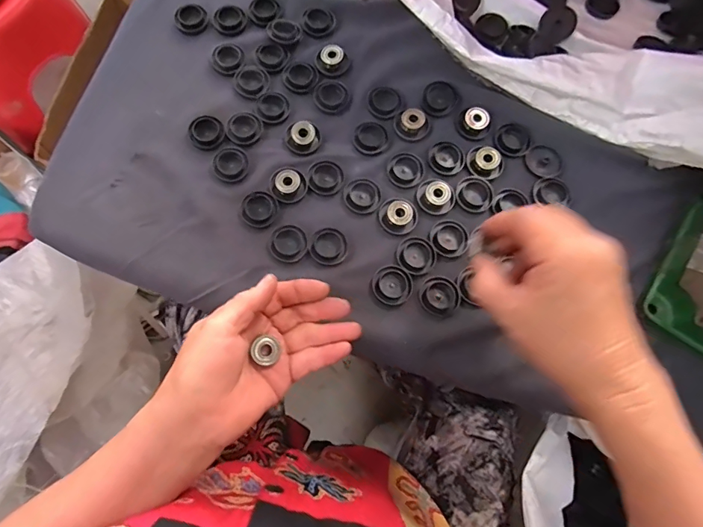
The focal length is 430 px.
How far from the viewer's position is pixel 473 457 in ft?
1.363

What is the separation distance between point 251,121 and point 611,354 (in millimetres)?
328

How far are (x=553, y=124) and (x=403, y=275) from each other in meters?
0.217

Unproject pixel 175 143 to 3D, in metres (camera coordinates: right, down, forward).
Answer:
(-0.161, -0.110, 0.382)

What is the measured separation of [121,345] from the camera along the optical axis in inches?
21.57

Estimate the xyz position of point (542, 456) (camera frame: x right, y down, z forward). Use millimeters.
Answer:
(172, 176, 410)

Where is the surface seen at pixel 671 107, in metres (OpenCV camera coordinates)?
(0.287, -0.142, 0.418)

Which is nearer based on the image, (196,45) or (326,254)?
(326,254)

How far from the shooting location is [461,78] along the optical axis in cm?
43.3

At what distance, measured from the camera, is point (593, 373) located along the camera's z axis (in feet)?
0.803

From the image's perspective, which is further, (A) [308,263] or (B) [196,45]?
(B) [196,45]

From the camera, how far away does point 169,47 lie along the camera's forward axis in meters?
0.410

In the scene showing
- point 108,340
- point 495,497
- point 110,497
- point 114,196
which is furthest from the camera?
point 108,340

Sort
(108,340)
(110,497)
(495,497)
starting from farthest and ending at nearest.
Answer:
(108,340) > (495,497) > (110,497)

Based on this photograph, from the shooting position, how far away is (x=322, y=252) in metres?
0.370

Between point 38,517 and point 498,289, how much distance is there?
13.10 inches

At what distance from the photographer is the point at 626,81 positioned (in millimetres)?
416

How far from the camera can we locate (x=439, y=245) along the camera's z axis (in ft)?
1.257

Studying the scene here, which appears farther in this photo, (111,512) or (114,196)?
(114,196)

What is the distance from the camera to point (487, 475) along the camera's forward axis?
0.412 meters

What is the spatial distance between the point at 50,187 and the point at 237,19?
242mm

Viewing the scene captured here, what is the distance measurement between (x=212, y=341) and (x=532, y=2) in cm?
44.2

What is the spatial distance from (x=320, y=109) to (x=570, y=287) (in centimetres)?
27.2
